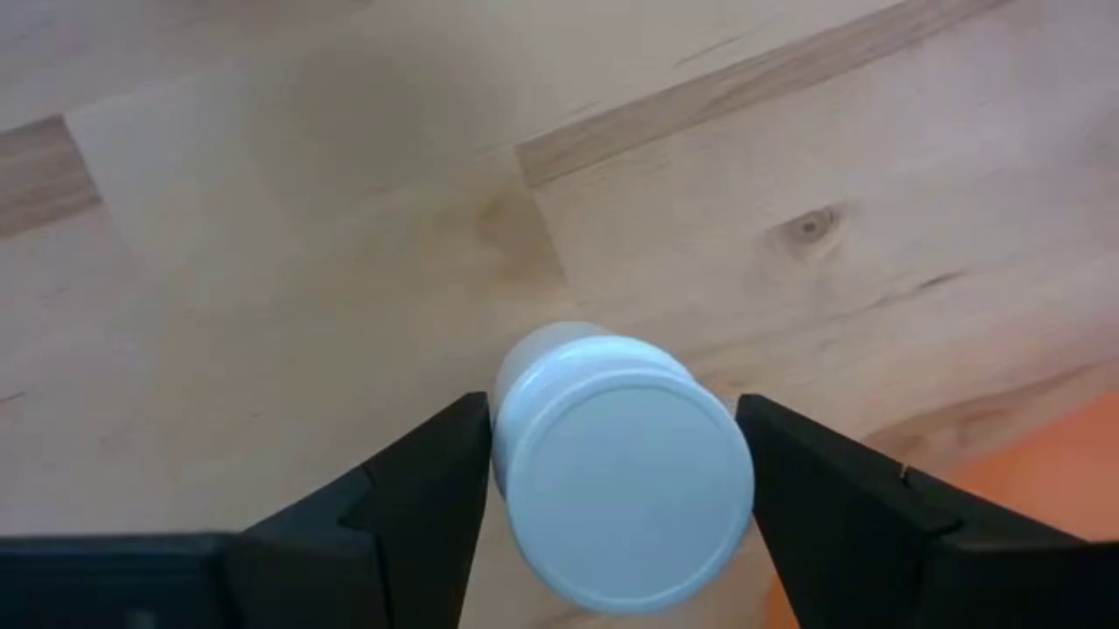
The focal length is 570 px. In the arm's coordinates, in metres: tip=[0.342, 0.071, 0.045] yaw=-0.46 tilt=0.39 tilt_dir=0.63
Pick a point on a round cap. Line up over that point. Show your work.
Round cap: pixel (523, 420)
Where the gripper would land: (616, 418)
Gap right in the picture ≈ -0.021 m
Gap up in the picture ≈ 0.005 m
Picture right, in the arm's axes = (cos(yaw), sin(yaw)) = (cos(-0.46), sin(-0.46)) = (0.896, -0.444)
Picture up, in the arm's axes = (-sin(yaw), cos(yaw)) = (0.444, 0.896)
Move = gap right * picture right + gap up * picture up = -0.021 * (0.896, -0.444) + 0.005 * (0.444, 0.896) = (-0.017, 0.014) m
New position = tip + move = (0.342, 0.071) + (-0.017, 0.014) = (0.325, 0.085) m
Length of the move = sqrt((-0.017)^2 + 0.014^2) = 0.022 m
Lined up before moving (within 0.02 m)? 0.022 >= 0.02, so no
